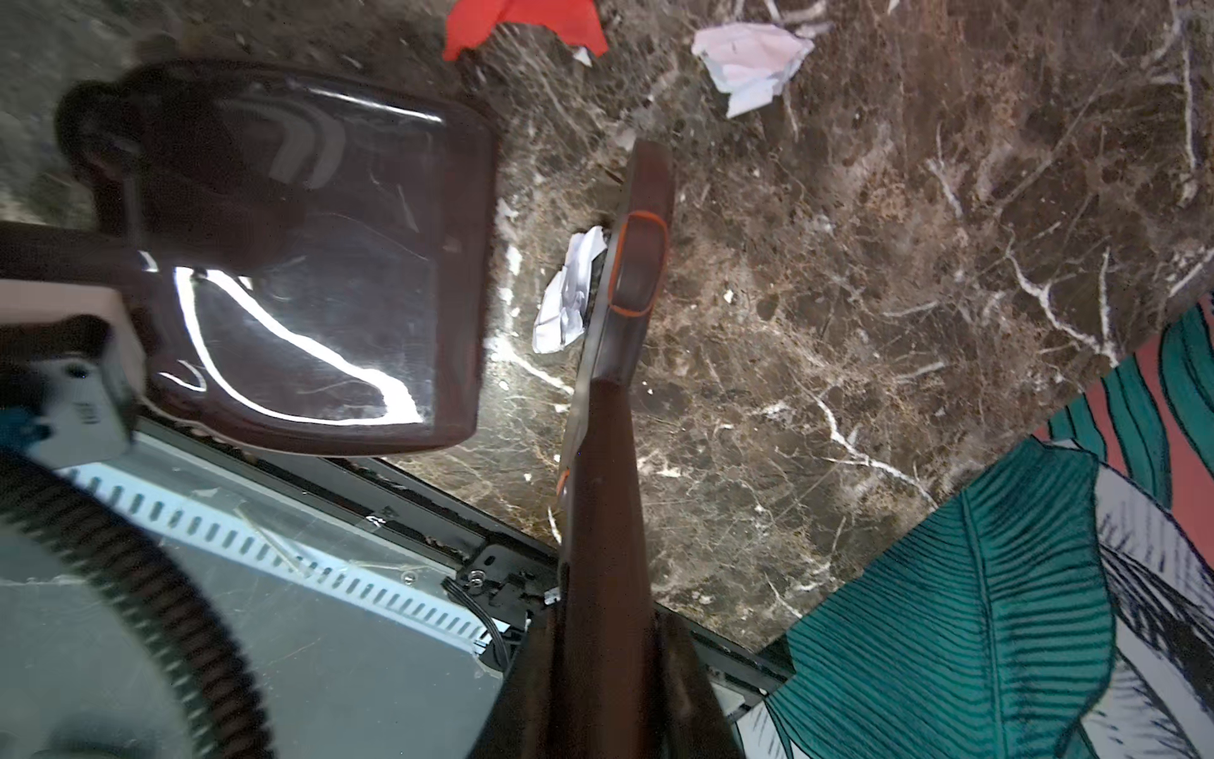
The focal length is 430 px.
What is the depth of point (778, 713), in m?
0.49
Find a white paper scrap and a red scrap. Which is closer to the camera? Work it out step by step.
White paper scrap: pixel (566, 293), depth ~ 25.9 cm
Red scrap: pixel (465, 24), depth ~ 19.4 cm
Compare the depths: 19.4 < 25.9
Closer to the camera: red scrap
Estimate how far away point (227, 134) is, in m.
0.18
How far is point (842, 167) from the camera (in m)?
0.25
